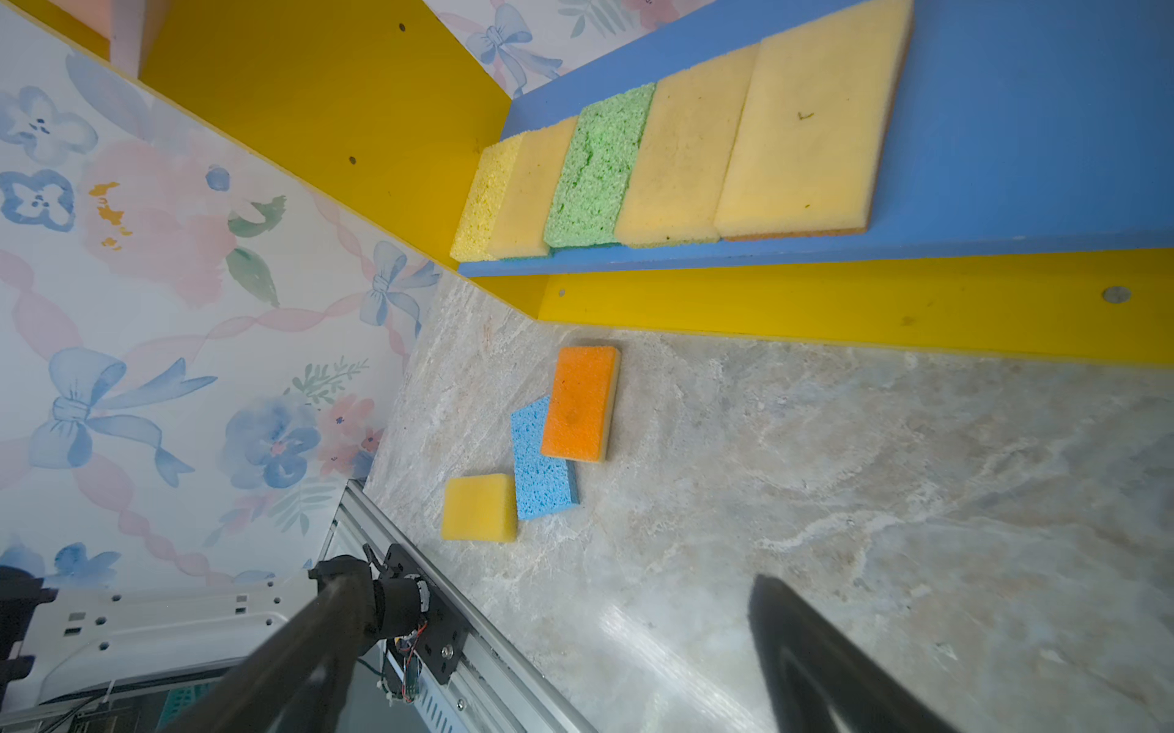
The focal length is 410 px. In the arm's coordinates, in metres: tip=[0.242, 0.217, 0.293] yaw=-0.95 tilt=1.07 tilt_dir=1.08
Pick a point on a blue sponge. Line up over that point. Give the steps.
Blue sponge: pixel (544, 477)
Where the gripper would land: (797, 579)
Error right in the picture: about -0.225 m
Error up in the picture: about 0.095 m
Picture right, in the arm's axes = (cos(yaw), sin(yaw)) = (cos(-0.95), sin(-0.95)) = (0.582, -0.813)
Picture up, in the arm's axes = (-sin(yaw), cos(yaw)) = (0.813, 0.582)
Move = error right * picture right + error up * picture up = -0.225 * (0.582, -0.813) + 0.095 * (0.813, 0.582) = (-0.054, 0.238) m
New position = tip + move = (0.242, 0.217) + (-0.054, 0.238) = (0.188, 0.455) m
Length of the move = sqrt((-0.054)^2 + 0.238^2) = 0.244 m
Already lined up (within 0.02 m)? 0.244 >= 0.02, so no
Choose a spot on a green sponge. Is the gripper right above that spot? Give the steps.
Green sponge: pixel (605, 143)
Where the gripper would land: (797, 579)
Error right in the picture: about -0.036 m
Error up in the picture: about 0.284 m
Picture right, in the arm's axes = (cos(yaw), sin(yaw)) = (cos(-0.95), sin(-0.95)) = (0.582, -0.813)
Picture up, in the arm's axes = (-sin(yaw), cos(yaw)) = (0.813, 0.582)
Move = error right * picture right + error up * picture up = -0.036 * (0.582, -0.813) + 0.284 * (0.813, 0.582) = (0.210, 0.195) m
New position = tip + move = (0.242, 0.217) + (0.210, 0.195) = (0.452, 0.412) m
Length of the move = sqrt(0.210^2 + 0.195^2) = 0.287 m
Lined up (within 0.02 m)? 0.287 >= 0.02, so no
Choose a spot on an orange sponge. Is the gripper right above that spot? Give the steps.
Orange sponge: pixel (576, 431)
Where the gripper would land: (797, 579)
Error right in the picture: about -0.169 m
Error up in the picture: about 0.128 m
Picture right, in the arm's axes = (cos(yaw), sin(yaw)) = (cos(-0.95), sin(-0.95)) = (0.582, -0.813)
Picture up, in the arm's axes = (-sin(yaw), cos(yaw)) = (0.813, 0.582)
Move = error right * picture right + error up * picture up = -0.169 * (0.582, -0.813) + 0.128 * (0.813, 0.582) = (0.006, 0.212) m
New position = tip + move = (0.242, 0.217) + (0.006, 0.212) = (0.248, 0.429) m
Length of the move = sqrt(0.006^2 + 0.212^2) = 0.212 m
Lined up (within 0.02 m)? 0.212 >= 0.02, so no
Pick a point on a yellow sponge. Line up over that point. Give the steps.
Yellow sponge: pixel (479, 497)
Where the gripper would land: (797, 579)
Error right in the picture: about -0.321 m
Error up in the picture: about 0.083 m
Picture right, in the arm's axes = (cos(yaw), sin(yaw)) = (cos(-0.95), sin(-0.95)) = (0.582, -0.813)
Picture up, in the arm's axes = (-sin(yaw), cos(yaw)) = (0.813, 0.582)
Move = error right * picture right + error up * picture up = -0.321 * (0.582, -0.813) + 0.083 * (0.813, 0.582) = (-0.119, 0.309) m
New position = tip + move = (0.242, 0.217) + (-0.119, 0.309) = (0.123, 0.526) m
Length of the move = sqrt((-0.119)^2 + 0.309^2) = 0.331 m
Already lined up (within 0.02 m)? 0.331 >= 0.02, so no
